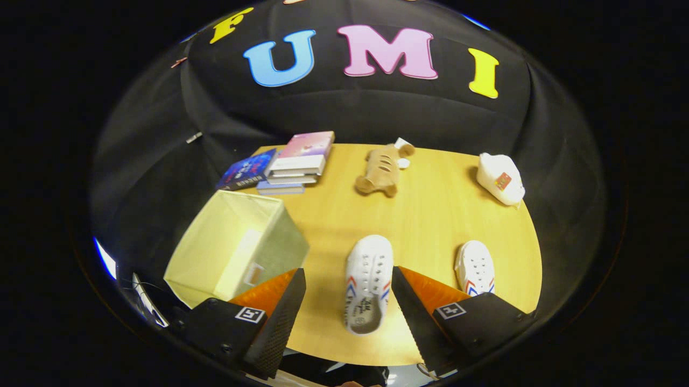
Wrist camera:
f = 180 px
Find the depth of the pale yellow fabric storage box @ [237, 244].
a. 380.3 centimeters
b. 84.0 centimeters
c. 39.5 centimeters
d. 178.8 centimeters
c. 39.5 centimeters
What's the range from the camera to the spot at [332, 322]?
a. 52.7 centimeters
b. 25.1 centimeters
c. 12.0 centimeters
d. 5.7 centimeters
b. 25.1 centimeters
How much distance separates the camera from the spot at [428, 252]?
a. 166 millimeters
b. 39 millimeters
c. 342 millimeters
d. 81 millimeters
c. 342 millimeters
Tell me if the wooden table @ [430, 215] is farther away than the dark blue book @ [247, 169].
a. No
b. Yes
a. No
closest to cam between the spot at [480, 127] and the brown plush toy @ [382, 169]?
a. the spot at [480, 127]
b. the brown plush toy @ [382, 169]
b. the brown plush toy @ [382, 169]
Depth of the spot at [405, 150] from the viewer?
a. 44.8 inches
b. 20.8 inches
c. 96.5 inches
b. 20.8 inches
